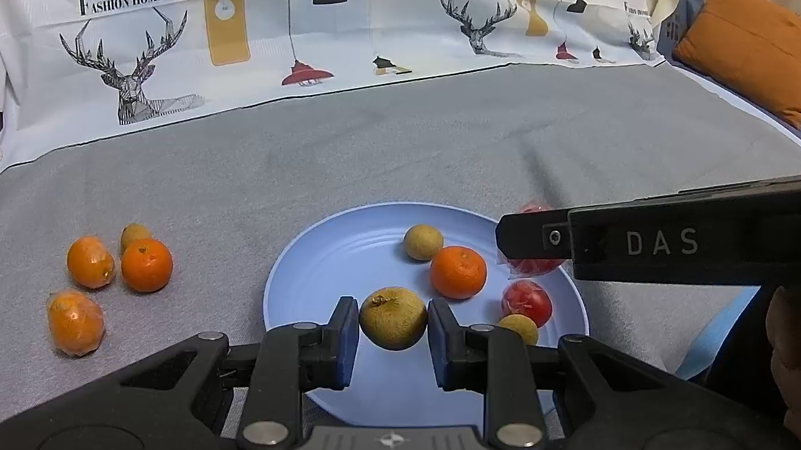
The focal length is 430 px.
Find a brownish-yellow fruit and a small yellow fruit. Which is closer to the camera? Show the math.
Brownish-yellow fruit: at (392, 318), depth ~ 13.8 cm
Small yellow fruit: at (134, 233), depth ~ 27.4 cm
Comparison: 13.8 < 27.4
Answer: brownish-yellow fruit
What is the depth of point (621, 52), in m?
1.01
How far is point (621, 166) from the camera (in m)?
0.48
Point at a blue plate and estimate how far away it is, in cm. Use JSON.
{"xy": [326, 256], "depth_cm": 29.7}
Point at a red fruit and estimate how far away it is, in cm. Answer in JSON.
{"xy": [527, 302], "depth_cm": 25.5}
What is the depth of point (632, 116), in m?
0.64
